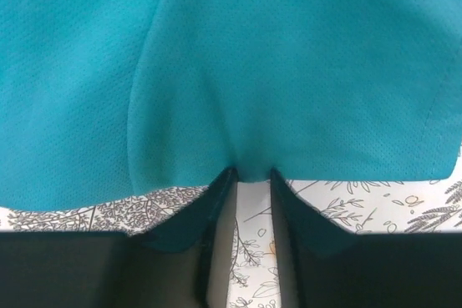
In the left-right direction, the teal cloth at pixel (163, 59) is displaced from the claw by 30mm left.
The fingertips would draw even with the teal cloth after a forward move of 10mm.
